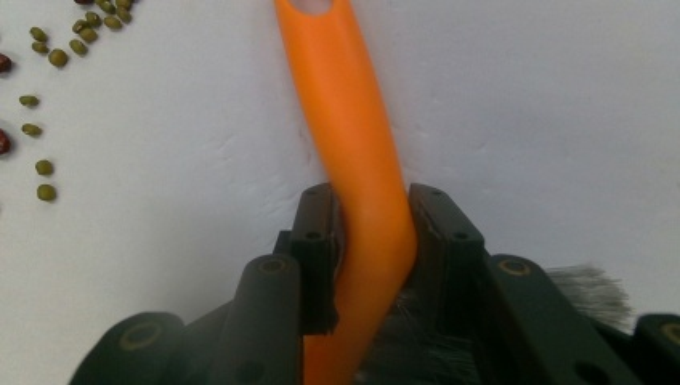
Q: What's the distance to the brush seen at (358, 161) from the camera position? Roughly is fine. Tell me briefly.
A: Around 0.08m.
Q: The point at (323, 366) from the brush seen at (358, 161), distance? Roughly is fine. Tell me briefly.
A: Around 0.05m, point to point.
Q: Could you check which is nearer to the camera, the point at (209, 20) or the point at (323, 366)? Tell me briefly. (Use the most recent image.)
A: The closer one is the point at (323, 366).
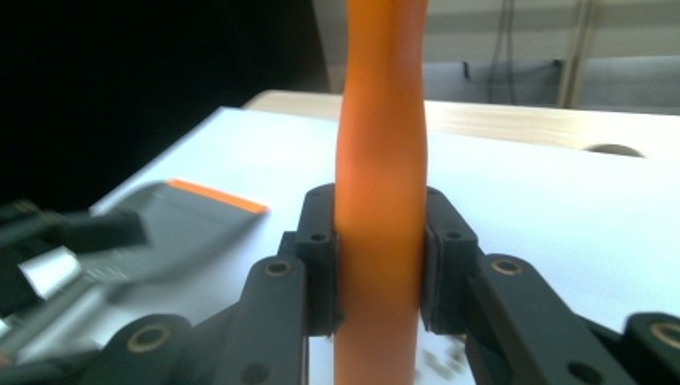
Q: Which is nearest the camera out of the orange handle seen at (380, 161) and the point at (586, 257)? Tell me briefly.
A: Looks like the orange handle seen at (380, 161).
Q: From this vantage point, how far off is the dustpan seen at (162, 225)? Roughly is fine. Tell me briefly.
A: The camera is 0.40m from the dustpan seen at (162, 225).
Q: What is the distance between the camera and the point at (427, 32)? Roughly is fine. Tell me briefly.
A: Approximately 1.38m.
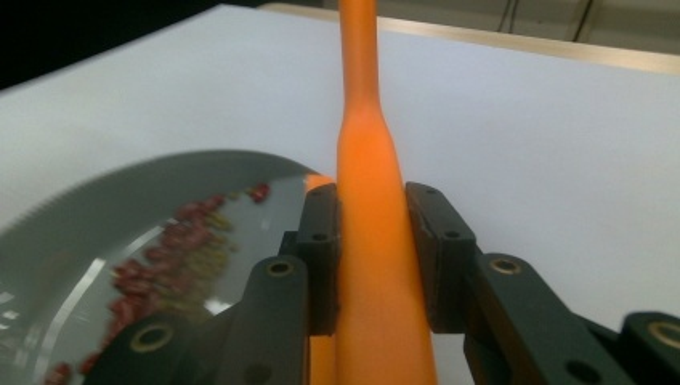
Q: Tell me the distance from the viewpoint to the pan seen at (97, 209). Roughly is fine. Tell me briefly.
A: About 0.18m.
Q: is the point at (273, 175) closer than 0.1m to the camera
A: no
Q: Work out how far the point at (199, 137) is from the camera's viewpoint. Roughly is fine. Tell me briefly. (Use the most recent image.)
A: Around 0.27m.
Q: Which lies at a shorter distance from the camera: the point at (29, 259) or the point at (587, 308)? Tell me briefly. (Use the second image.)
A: It's the point at (29, 259).
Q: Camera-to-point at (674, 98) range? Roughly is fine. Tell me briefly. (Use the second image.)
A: 1.25m.
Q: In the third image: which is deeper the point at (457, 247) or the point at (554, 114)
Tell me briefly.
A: The point at (554, 114) is the farther one.
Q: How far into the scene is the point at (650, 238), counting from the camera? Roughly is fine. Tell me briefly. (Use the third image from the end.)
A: Its depth is about 0.11m.
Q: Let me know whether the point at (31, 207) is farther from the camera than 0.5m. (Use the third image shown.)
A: no
